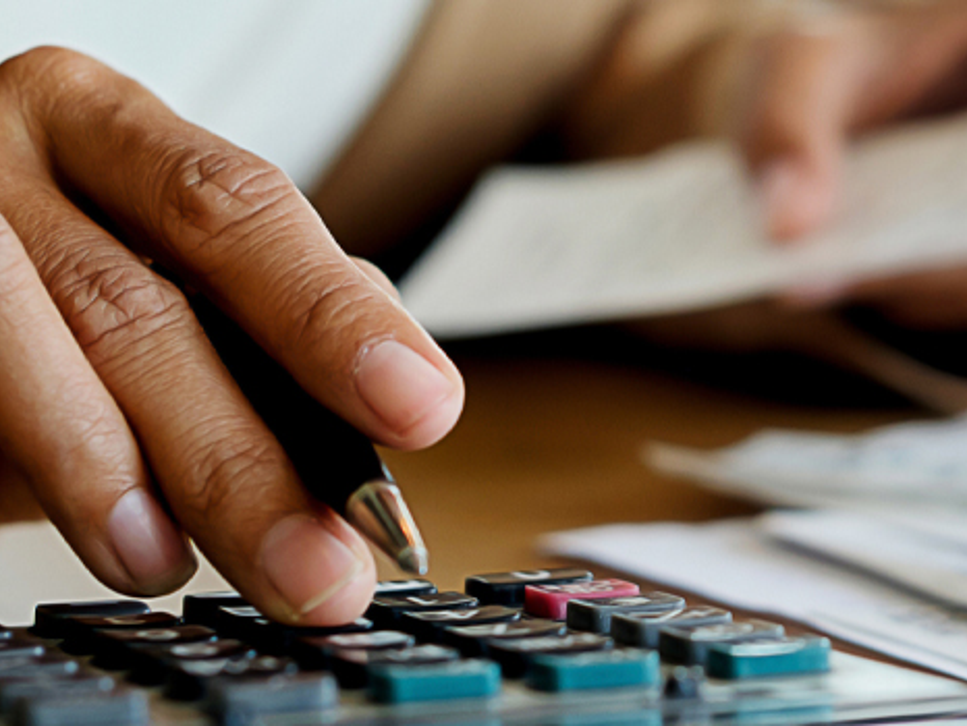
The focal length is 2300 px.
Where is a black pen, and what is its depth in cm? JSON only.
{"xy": [316, 442], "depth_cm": 31.9}
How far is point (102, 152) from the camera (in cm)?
36.7
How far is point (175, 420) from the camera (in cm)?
32.3
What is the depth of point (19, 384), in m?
0.320
